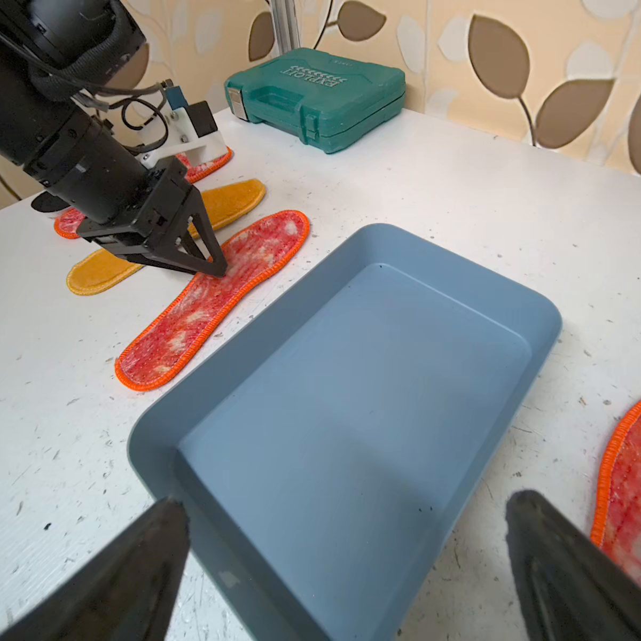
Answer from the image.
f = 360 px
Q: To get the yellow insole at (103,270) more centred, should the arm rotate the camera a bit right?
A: no
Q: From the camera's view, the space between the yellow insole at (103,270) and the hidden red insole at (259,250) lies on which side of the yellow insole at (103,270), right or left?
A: right
